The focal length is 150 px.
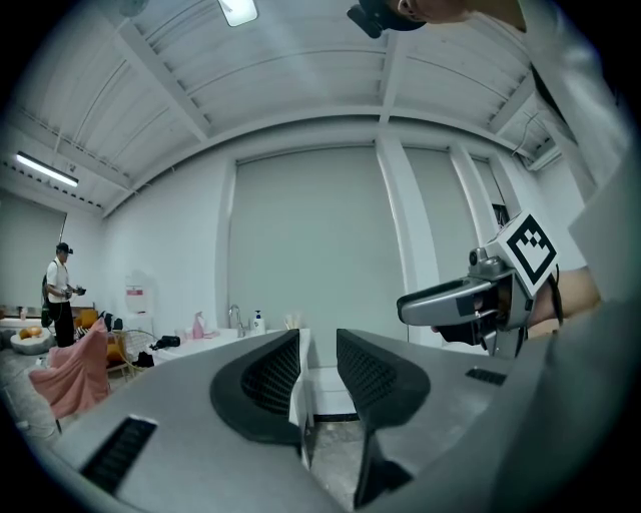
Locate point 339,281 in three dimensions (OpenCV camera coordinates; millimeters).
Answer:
(153, 199, 1203)

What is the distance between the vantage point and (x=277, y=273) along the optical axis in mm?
1243

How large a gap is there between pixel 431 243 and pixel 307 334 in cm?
116.5

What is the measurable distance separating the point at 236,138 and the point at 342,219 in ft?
5.117

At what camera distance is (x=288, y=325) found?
0.972m

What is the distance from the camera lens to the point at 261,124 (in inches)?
46.64

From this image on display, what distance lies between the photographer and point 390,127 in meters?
1.243

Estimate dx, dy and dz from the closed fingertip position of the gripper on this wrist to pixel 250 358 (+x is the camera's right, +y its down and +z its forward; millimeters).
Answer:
(-44, 0, -43)

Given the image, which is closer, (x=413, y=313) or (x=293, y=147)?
(x=413, y=313)

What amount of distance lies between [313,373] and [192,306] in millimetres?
1194

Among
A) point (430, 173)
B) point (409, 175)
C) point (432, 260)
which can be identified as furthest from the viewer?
point (430, 173)

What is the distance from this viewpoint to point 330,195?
133.8cm

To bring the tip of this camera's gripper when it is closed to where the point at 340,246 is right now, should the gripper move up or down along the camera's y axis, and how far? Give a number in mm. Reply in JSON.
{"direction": "up", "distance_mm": 132}

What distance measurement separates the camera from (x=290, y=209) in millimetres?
1337

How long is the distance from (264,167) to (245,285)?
1.231 metres

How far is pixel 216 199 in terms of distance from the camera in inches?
48.54

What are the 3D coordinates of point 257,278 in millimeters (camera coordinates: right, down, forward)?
(-535, 187, 1247)

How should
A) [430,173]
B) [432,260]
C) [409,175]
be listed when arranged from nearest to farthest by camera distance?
[432,260] → [409,175] → [430,173]

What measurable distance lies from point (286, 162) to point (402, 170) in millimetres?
1148

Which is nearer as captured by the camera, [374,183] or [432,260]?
[432,260]

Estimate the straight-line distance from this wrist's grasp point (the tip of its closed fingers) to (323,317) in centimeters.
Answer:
113.7

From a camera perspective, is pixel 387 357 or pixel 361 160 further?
pixel 361 160

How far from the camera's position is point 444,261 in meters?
1.156

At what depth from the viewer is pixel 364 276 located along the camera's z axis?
1.198 metres

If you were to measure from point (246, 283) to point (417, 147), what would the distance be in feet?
7.670

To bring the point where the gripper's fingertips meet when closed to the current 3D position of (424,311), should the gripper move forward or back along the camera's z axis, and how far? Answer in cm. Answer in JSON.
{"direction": "forward", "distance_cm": 2.4}

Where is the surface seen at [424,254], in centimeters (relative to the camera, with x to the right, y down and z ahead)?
(80.3, -1.1, 103.6)
